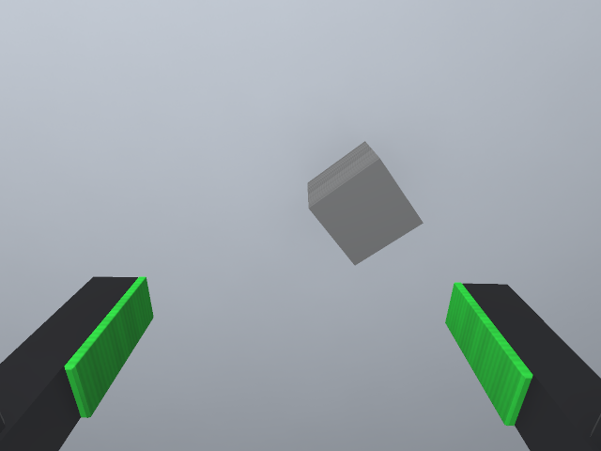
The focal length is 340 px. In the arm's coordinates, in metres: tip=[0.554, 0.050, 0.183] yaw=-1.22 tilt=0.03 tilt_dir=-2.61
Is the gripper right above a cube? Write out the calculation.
Cube: pixel (361, 204)
Going straight down, the gripper lands at: (300, 190)
Error right in the picture ≈ 0.025 m
Error up in the picture ≈ 0.006 m, after correcting for the viewing angle (in raw pixels, the point is below the landing spot)
Picture right, in the arm's axes = (cos(yaw), sin(yaw)) = (cos(-1.22), sin(-1.22)) = (0.344, -0.939)
Picture up, in the arm's axes = (-sin(yaw), cos(yaw)) = (0.939, 0.344)
Move = error right · picture right + error up · picture up = 0.025 · (0.344, -0.939) + 0.006 · (0.939, 0.344) = (0.014, -0.021) m
New position = tip + move = (0.554, 0.050) + (0.014, -0.021) = (0.568, 0.029) m
Length of the move = √(0.014² + (-0.021)²) = 0.025 m
Lined up (within 0.02 m)? 0.025 ≥ 0.02, so no
